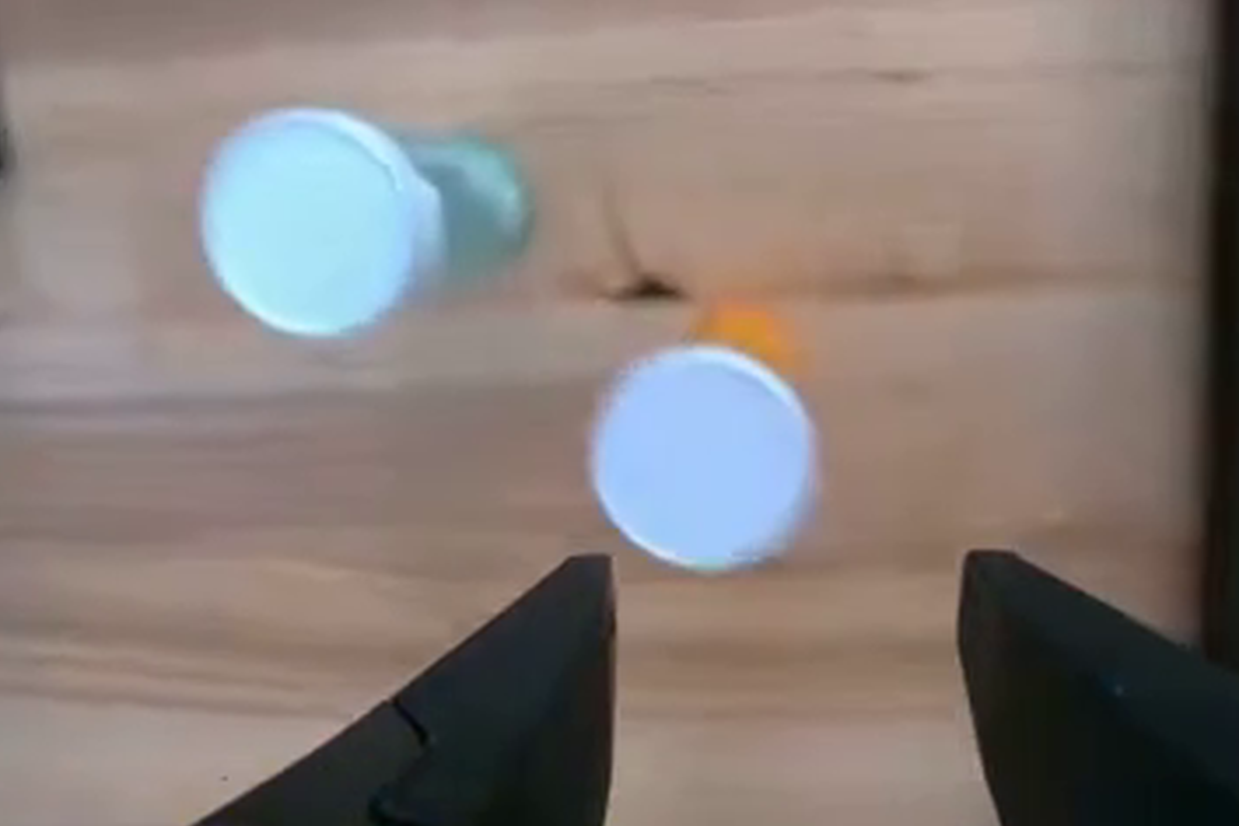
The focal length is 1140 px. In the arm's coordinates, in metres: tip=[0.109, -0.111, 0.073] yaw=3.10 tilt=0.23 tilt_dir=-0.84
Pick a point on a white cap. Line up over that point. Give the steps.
White cap: at (701, 442)
Going straight down, the gripper lands at: (844, 411)
Gap right in the picture ≈ -0.013 m
Gap up in the picture ≈ 0.010 m (as if seen from straight overhead; perspective puts the point's pixel below the landing spot)
Picture right, in the arm's axes = (cos(yaw), sin(yaw)) = (cos(3.10), sin(3.10)) = (-0.999, 0.042)
Picture up, in the arm's axes = (-sin(yaw), cos(yaw)) = (-0.042, -0.999)
Move = gap right × picture right + gap up × picture up = -0.013 × (-0.999, 0.042) + 0.010 × (-0.042, -0.999) = (0.013, -0.011) m
Target = tip + move = (0.109, -0.111) + (0.013, -0.011) = (0.122, -0.122) m
Distance to move = √(0.013² + (-0.011)²) = 0.017 m
Lined up to begin with (within 0.02 m)? 0.017 < 0.02, so yes
